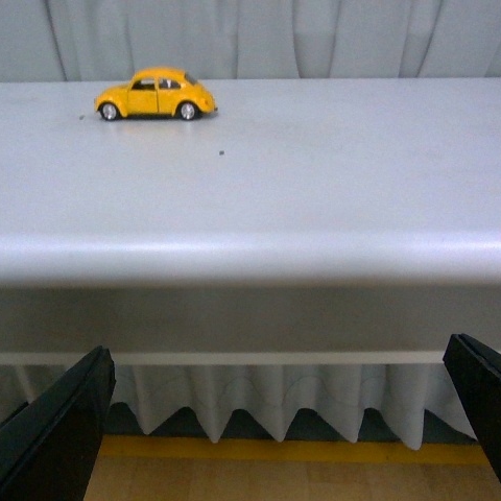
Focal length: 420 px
From the fingertips, the distance to the toy seen at 159,91 comes to 375 millimeters.
